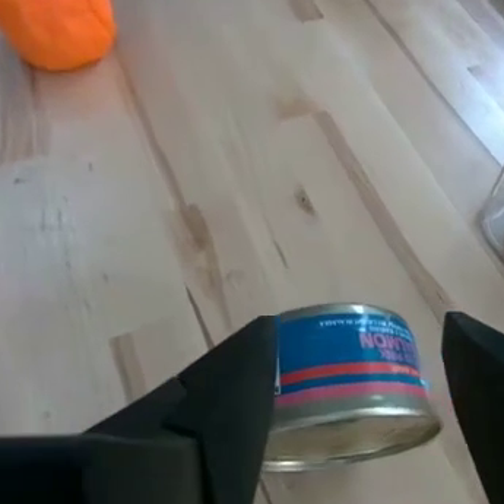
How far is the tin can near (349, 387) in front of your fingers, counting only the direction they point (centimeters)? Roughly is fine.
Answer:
Roughly 4 cm.
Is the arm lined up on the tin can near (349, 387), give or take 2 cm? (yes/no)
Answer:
no
